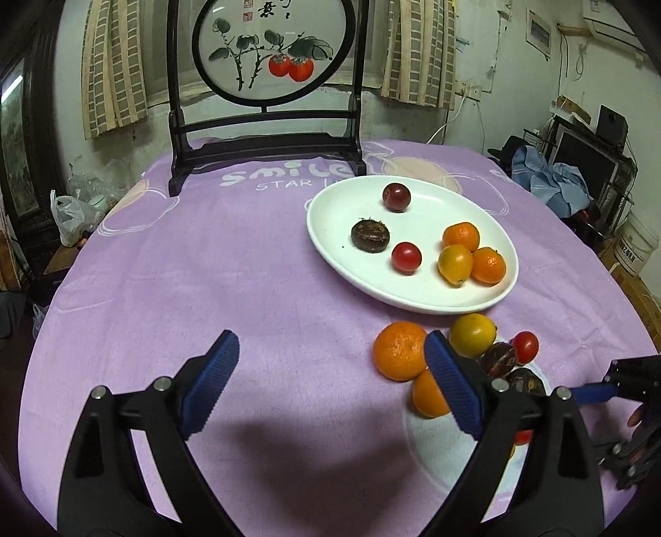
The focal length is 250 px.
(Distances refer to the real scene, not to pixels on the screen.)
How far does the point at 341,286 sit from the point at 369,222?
0.267 feet

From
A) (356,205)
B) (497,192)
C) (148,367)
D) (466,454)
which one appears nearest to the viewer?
(466,454)

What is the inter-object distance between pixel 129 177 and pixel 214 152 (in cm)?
88.0

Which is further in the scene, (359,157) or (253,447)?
(359,157)

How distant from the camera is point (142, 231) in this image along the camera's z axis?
27.4 centimetres

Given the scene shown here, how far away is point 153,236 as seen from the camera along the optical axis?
26.9cm

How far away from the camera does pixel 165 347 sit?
0.170 metres

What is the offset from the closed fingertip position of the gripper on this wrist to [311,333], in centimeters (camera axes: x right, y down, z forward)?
(-1.5, 2.2, 6.9)

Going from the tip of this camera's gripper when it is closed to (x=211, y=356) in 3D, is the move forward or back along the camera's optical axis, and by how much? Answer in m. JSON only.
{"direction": "back", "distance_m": 0.045}

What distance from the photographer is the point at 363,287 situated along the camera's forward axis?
0.196m

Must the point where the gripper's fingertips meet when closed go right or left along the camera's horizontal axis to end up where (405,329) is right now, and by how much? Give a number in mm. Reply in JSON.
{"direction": "right", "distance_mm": 53}

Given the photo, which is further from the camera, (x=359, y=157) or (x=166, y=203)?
(x=359, y=157)

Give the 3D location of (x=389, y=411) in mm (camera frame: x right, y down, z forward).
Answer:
(42, 105, 154)

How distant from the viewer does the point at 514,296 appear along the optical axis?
23.7cm

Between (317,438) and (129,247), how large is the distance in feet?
0.995

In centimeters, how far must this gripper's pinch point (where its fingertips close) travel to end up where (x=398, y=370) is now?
6.6

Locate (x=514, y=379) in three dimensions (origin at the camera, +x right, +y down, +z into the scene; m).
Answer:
(0.146, 0.093, 0.146)

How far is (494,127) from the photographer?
1.048 m

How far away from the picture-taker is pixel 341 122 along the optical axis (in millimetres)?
985

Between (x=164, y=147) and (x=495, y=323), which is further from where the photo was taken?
(x=164, y=147)

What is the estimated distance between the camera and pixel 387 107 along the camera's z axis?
3.135 ft

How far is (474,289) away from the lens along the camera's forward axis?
9.19 inches

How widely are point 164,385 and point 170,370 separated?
12.3 centimetres

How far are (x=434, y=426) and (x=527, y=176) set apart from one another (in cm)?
120.2

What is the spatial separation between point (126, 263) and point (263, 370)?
0.215 m

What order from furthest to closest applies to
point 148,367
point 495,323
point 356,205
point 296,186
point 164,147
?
point 164,147 → point 296,186 → point 356,205 → point 495,323 → point 148,367

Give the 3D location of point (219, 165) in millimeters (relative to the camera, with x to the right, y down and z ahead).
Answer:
(-221, -195, 449)
